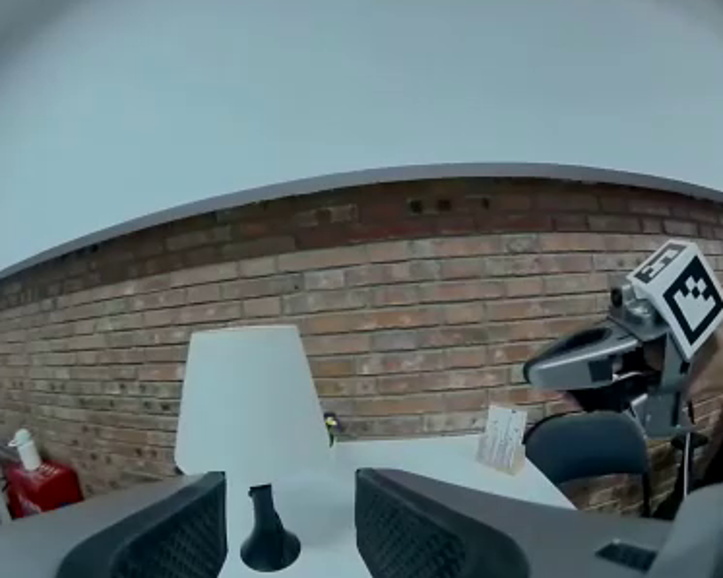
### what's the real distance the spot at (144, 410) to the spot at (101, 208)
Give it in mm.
669 millimetres

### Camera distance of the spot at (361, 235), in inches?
31.2 inches

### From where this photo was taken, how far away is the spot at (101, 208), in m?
0.631 metres

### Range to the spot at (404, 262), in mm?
792 millimetres

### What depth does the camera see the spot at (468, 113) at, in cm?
68.2 centimetres

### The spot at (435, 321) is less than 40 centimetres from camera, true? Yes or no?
no

